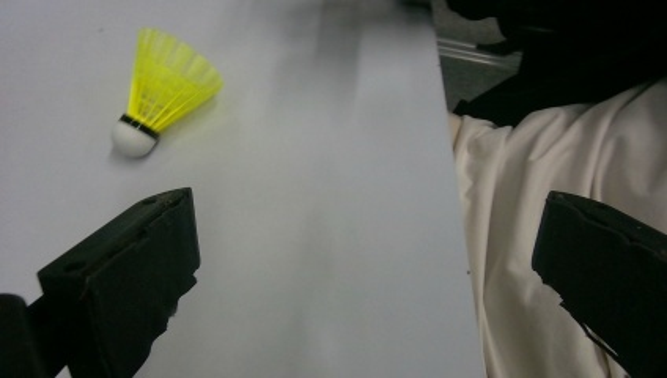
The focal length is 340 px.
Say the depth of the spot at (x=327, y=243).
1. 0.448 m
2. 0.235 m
2
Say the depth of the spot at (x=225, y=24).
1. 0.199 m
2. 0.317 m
2
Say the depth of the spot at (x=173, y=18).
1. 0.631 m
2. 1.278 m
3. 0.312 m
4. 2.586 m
3
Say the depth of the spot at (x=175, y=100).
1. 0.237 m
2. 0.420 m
1
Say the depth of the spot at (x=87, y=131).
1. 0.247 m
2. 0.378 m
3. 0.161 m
1
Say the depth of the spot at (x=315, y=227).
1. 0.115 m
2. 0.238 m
2
